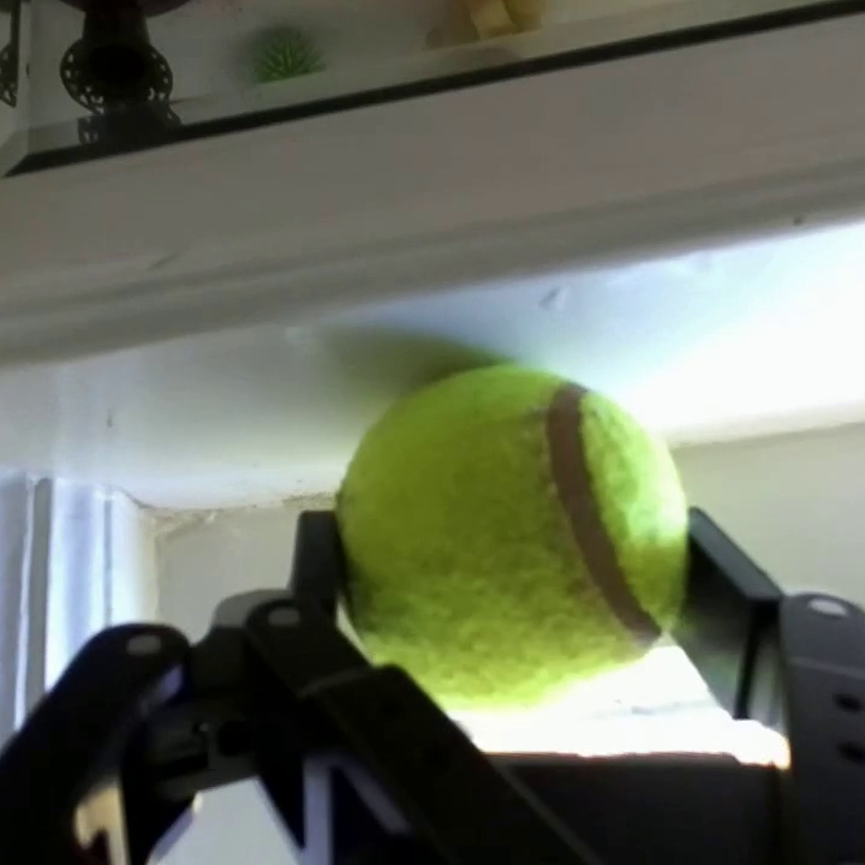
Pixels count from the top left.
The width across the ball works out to 58 mm.
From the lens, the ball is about 135 mm away.
